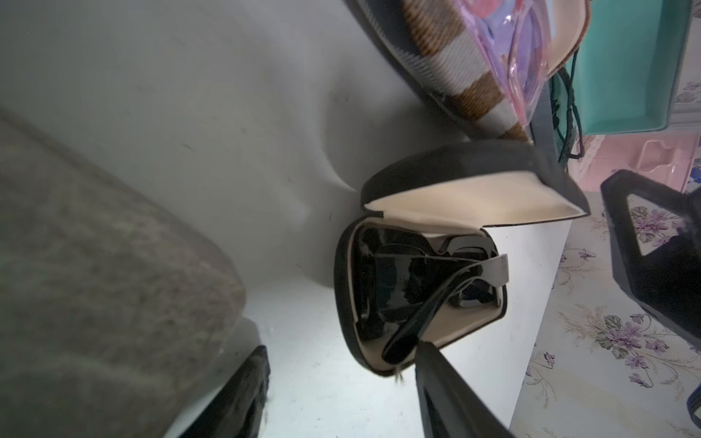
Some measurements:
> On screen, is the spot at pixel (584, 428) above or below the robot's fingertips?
below
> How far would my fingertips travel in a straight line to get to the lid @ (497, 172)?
8.0 cm
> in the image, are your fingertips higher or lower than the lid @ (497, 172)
lower
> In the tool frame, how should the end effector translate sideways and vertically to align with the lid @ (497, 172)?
right: 4.3 cm / up: 6.7 cm
